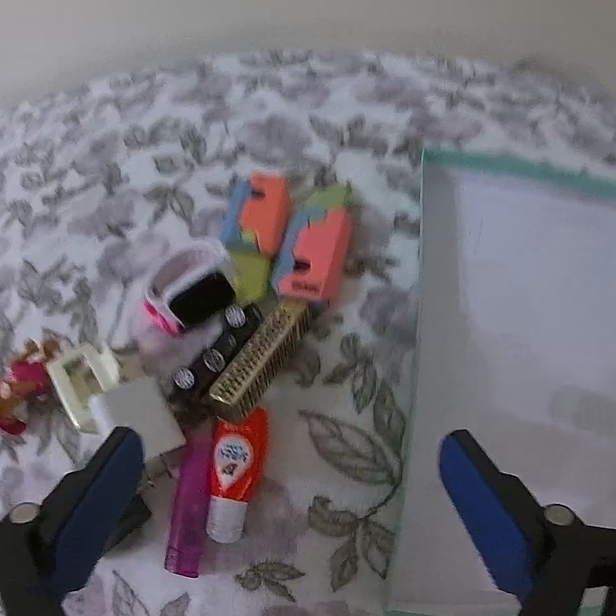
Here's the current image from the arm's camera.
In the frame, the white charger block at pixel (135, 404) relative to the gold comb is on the left.
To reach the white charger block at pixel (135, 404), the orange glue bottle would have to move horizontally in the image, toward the left.
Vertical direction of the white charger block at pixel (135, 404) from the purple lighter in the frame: up
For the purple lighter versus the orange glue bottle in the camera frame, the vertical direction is down.
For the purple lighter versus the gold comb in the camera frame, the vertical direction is down.
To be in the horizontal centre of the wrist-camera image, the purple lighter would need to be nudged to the right.
